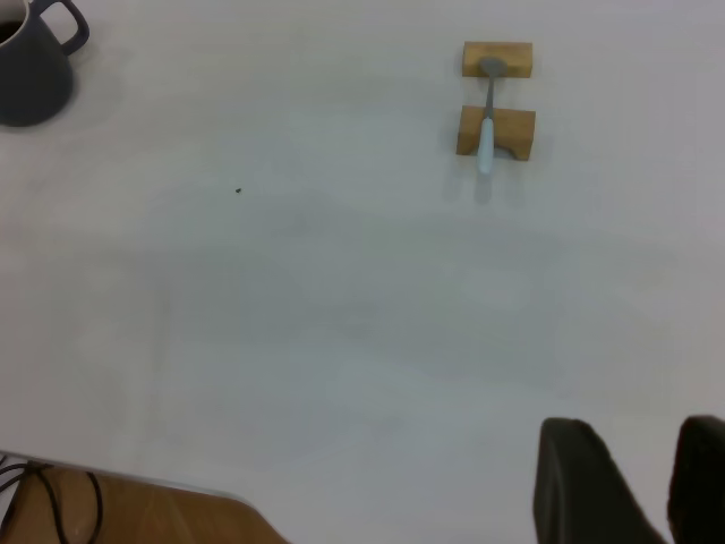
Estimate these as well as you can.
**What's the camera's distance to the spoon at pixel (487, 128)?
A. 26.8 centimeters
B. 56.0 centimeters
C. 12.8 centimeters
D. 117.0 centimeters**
B. 56.0 centimeters

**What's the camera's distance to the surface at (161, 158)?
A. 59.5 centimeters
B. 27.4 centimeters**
A. 59.5 centimeters

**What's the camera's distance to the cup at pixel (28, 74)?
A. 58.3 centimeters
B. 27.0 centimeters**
A. 58.3 centimeters

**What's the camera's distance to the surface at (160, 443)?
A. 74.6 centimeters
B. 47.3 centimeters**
B. 47.3 centimeters

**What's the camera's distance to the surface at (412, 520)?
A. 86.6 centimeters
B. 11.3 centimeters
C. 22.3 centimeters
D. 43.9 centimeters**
D. 43.9 centimeters

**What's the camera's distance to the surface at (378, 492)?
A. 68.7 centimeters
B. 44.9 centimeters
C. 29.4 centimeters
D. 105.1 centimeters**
B. 44.9 centimeters

